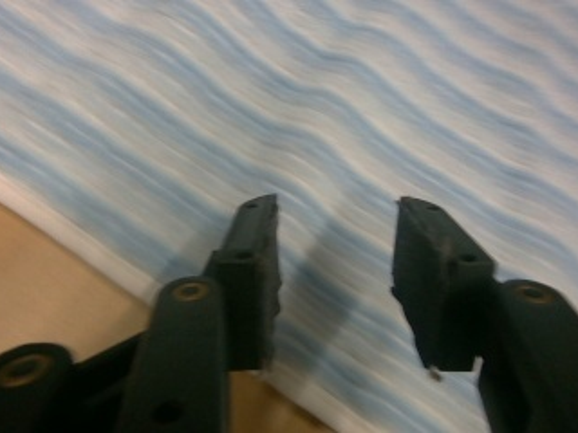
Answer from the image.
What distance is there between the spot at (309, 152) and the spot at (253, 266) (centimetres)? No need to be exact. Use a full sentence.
Going straight from the spot at (309, 152) to the spot at (253, 266) covers 8 cm.
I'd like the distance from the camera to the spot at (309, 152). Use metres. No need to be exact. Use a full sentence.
The spot at (309, 152) has a depth from the camera of 0.15 m.
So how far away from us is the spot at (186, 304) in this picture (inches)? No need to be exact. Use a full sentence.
Looking through the camera, the spot at (186, 304) is about 3 in away.
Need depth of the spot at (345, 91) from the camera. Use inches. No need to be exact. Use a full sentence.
From where the picture was taken, the spot at (345, 91) is about 6 in away.
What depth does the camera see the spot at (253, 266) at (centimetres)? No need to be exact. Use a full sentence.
The spot at (253, 266) lies at roughly 8 cm from the camera.
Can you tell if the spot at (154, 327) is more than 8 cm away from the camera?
no
